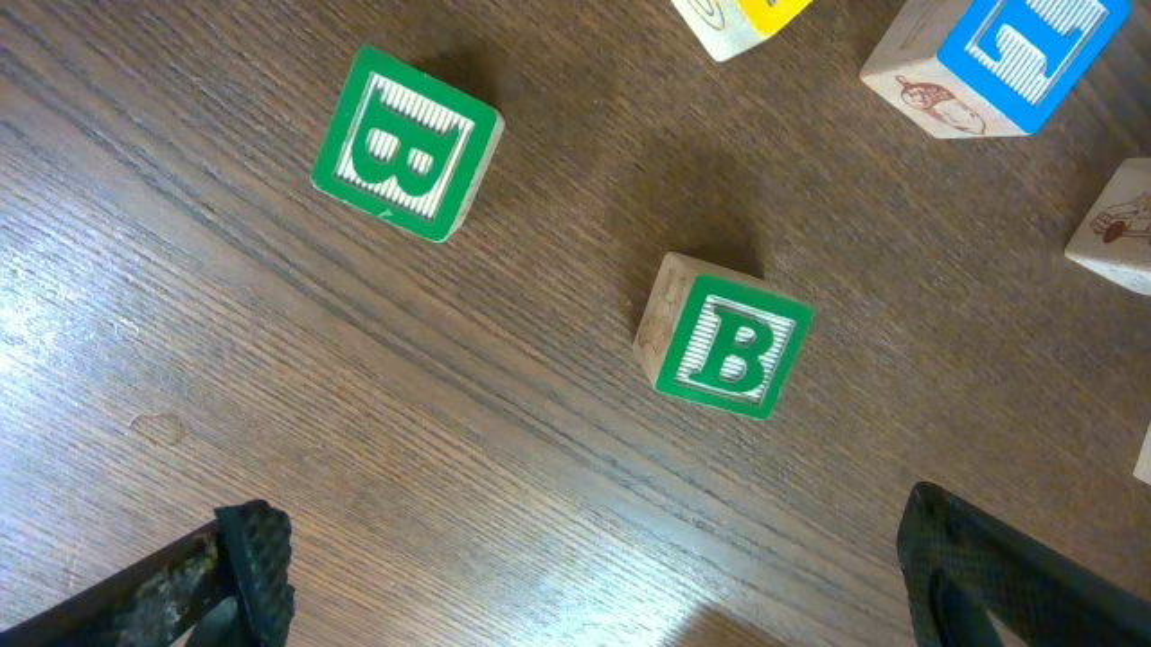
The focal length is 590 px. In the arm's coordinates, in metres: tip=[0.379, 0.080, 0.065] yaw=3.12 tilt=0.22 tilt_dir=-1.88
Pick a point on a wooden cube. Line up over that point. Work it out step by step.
Wooden cube: pixel (732, 26)
Where the gripper would land: (558, 379)
Error right in the picture ≈ 0.037 m
Error up in the picture ≈ 0.089 m
Picture right, in the arm's axes = (cos(yaw), sin(yaw)) = (cos(3.12), sin(3.12)) = (-1.000, 0.022)
Picture up, in the arm's axes = (-sin(yaw), cos(yaw)) = (-0.022, -1.000)
Move = error right · picture right + error up · picture up = 0.037 · (-1.000, 0.022) + 0.089 · (-0.022, -1.000) = (-0.039, -0.088) m
Target = tip + move = (0.379, 0.080) + (-0.039, -0.088) = (0.340, -0.008) m
Distance to move = √((-0.039)² + (-0.088)²) = 0.096 m
Lined up before moving (within 0.02 m)? 0.096 ≥ 0.02, so no
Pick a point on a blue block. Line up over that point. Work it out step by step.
Blue block: pixel (1020, 51)
Where the gripper would land: (558, 379)
Error right in the picture ≈ 0.096 m
Error up in the picture ≈ 0.084 m
Picture right, in the arm's axes = (cos(yaw), sin(yaw)) = (cos(3.12), sin(3.12)) = (-1.000, 0.022)
Picture up, in the arm's axes = (-sin(yaw), cos(yaw)) = (-0.022, -1.000)
Move = error right · picture right + error up · picture up = 0.096 · (-1.000, 0.022) + 0.084 · (-0.022, -1.000) = (-0.098, -0.082) m
Target = tip + move = (0.379, 0.080) + (-0.098, -0.082) = (0.281, -0.002) m
Distance to move = √((-0.098)² + (-0.082)²) = 0.128 m
Lined up before moving (within 0.02 m)? 0.128 ≥ 0.02, so no
